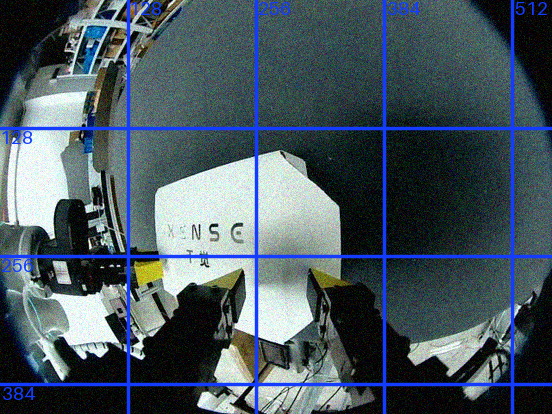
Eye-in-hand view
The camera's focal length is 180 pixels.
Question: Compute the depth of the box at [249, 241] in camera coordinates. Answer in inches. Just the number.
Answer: 5.0

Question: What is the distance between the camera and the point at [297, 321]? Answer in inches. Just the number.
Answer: 4.6

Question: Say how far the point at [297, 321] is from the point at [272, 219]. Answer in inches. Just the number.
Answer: 3.1

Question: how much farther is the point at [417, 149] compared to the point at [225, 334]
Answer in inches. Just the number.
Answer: 1.5

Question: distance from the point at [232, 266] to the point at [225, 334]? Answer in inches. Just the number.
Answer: 2.8

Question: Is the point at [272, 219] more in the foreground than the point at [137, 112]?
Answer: yes

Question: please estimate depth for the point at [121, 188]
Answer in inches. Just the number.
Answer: 16.4

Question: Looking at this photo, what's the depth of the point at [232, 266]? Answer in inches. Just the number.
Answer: 5.3

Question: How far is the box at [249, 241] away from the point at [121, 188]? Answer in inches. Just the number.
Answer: 22.1

